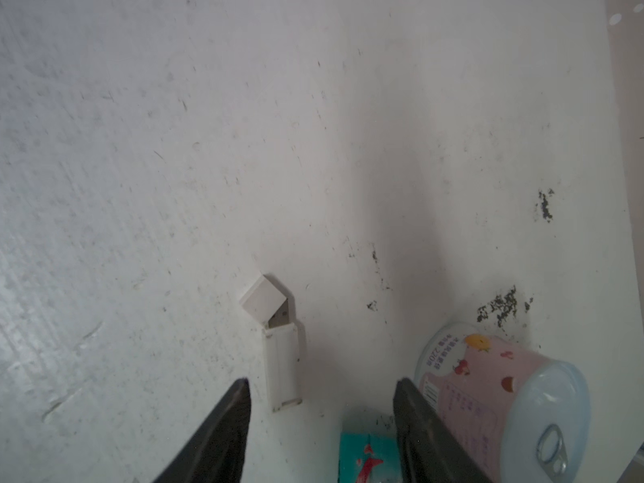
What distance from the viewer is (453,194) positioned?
0.19m

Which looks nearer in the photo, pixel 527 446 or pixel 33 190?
pixel 33 190

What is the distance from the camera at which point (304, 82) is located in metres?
0.14

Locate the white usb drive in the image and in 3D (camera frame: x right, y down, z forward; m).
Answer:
[281, 367], at (-0.021, 0.061, 0.141)

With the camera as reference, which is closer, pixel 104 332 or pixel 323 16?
pixel 104 332

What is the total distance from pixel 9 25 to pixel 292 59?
4.26 inches

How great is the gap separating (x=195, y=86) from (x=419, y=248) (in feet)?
0.50

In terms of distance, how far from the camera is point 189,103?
0.12 m

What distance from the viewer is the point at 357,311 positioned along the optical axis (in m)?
0.16

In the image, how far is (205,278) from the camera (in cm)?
12.9

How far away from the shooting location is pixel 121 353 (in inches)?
4.65

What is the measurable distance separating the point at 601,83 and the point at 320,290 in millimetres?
336

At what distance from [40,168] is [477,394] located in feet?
0.73

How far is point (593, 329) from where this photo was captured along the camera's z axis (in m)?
0.28

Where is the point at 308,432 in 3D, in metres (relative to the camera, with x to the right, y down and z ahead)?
(-0.008, 0.101, 0.156)

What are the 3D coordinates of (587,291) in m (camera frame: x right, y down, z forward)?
(0.264, 0.046, 0.269)

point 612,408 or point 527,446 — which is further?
point 612,408

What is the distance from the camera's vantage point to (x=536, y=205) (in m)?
0.23
